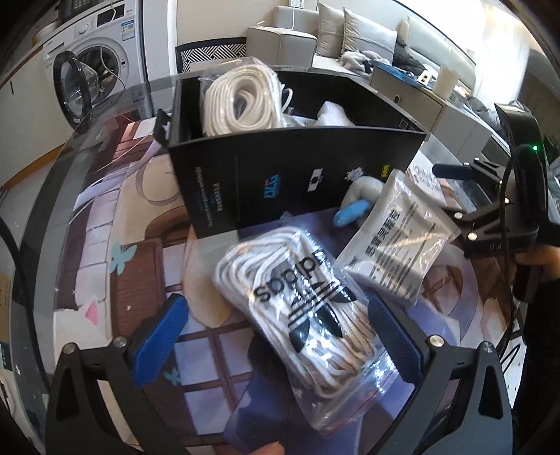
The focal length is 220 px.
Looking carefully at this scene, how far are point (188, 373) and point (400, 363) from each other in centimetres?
10.5

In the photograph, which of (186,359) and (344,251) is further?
(344,251)

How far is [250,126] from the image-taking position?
0.12 m

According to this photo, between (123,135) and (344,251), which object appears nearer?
(344,251)

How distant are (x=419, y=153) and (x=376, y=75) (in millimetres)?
778

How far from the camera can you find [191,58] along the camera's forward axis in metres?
1.08

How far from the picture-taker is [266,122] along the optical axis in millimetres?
125

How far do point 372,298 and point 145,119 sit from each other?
1.088ft

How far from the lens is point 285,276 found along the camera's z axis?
0.11 m

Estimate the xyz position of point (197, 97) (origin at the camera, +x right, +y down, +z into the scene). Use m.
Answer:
(-0.072, -0.120, 0.153)

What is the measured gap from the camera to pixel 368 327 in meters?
0.10

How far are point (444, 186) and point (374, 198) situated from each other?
180 millimetres

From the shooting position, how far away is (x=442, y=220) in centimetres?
11.9

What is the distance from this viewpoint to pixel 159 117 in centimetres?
11.7

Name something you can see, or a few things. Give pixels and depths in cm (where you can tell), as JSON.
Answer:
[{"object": "black box", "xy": [298, 174], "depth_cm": 12.2}, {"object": "sofa", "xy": [330, 63], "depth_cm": 96.2}, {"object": "silver pouch", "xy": [395, 238], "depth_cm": 12.5}, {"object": "bagged white rope coil", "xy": [242, 102]}]

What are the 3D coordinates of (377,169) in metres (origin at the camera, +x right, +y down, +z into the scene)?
(0.074, -0.047, 0.143)

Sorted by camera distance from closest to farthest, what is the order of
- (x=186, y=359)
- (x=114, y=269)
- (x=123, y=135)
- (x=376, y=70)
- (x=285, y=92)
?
1. (x=186, y=359)
2. (x=114, y=269)
3. (x=285, y=92)
4. (x=123, y=135)
5. (x=376, y=70)

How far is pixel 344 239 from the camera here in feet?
0.50
